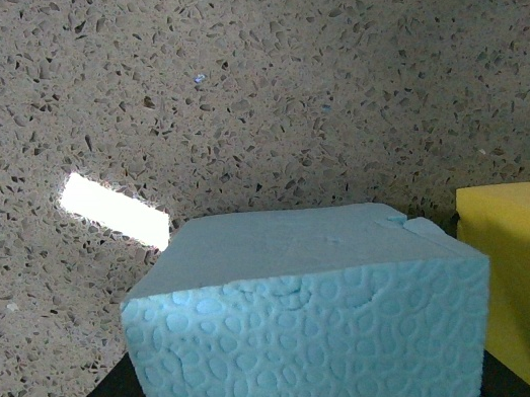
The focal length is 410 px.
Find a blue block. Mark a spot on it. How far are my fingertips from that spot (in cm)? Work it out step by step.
Where the fingertips would meet: pixel (286, 300), depth ≈ 10.0 cm
Blue block: pixel (325, 326), depth ≈ 6.3 cm
Ahead = object depth - fingertip depth = 6.3 - 10.0 = -3.7 cm
Right of the fingertips ≈ 0.3 cm
Down from the fingertips ≈ -0.4 cm
Straight-line distance = √(ahead² + right² + down²) = √((-3.7)² + 0.3² + (-0.4)²) = 3.7 cm
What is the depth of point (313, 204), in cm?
11.8
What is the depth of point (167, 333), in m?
0.063
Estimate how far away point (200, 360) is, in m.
0.064
